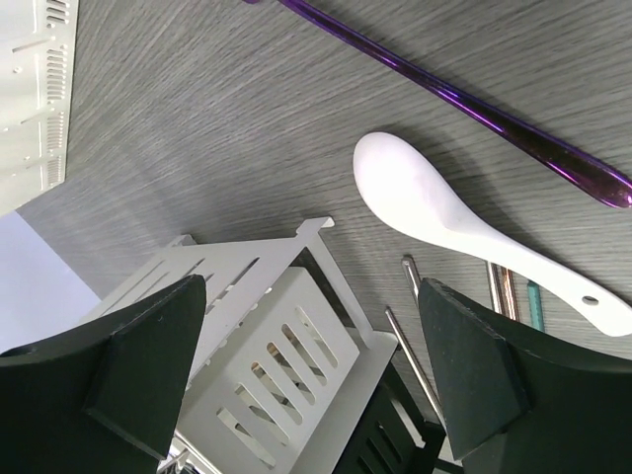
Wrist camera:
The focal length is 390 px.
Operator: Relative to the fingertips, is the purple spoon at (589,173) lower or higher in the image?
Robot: In the image, the purple spoon at (589,173) appears higher than the fingertips.
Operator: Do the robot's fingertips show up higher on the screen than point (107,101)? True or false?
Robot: False.
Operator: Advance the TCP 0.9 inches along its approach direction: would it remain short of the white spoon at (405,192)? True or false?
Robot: true
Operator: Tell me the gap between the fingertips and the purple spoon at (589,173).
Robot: About 4.2 inches.
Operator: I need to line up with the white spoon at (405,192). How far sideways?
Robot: Something like 1.5 inches right.
